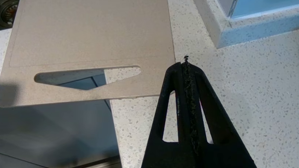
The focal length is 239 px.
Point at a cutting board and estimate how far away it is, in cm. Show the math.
Location: (91, 15)
Opposite edges: (13, 27), (169, 15)
Size in pixels = √((169 − 13)² + (27 − 15)²) = 156 px
True size ≈ 24.5 cm
Depth = focal length × true size ÷ size in pixels = 239 × 24.5 ÷ 156 = 37.5 cm
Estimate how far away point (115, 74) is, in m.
0.336
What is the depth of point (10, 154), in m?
0.607
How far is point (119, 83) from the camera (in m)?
0.326
